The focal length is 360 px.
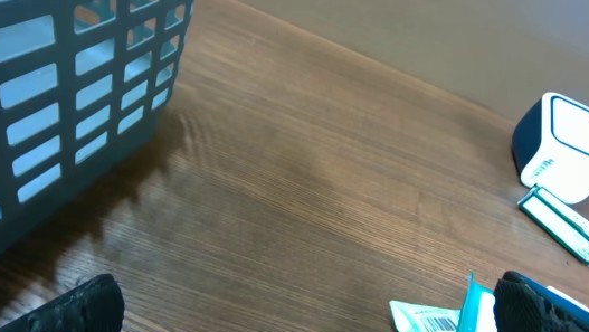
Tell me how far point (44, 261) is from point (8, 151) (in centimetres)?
9.0

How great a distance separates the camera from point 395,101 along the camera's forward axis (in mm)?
506

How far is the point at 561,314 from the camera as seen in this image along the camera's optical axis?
0.231ft

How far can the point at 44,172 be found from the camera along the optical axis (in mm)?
197

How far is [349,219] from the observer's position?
0.32m

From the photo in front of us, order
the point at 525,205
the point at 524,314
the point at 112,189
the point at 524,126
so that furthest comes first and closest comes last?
the point at 524,126
the point at 525,205
the point at 112,189
the point at 524,314

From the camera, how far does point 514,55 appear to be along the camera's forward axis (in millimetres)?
531

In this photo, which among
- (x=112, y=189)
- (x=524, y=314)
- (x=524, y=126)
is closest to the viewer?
(x=524, y=314)

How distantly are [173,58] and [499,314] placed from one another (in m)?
0.25

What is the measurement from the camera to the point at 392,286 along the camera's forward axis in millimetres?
283

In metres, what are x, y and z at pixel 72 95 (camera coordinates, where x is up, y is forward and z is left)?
(0.034, 0.181, 0.108)

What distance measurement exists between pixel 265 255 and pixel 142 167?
0.12 meters

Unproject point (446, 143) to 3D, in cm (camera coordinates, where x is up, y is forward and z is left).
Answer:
(2.9, 46.6, -19.9)

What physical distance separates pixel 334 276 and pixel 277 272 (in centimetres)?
4.5

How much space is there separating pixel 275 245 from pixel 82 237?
5.13 inches

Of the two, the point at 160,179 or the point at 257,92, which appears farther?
the point at 257,92

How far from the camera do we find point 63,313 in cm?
7.4

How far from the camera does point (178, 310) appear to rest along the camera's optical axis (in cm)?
22.6

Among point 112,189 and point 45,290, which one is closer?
point 45,290

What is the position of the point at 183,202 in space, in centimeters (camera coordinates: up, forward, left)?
(-2.8, 28.2, 8.4)

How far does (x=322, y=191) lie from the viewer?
33.6 cm

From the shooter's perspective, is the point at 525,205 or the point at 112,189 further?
the point at 525,205

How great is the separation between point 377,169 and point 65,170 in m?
0.28
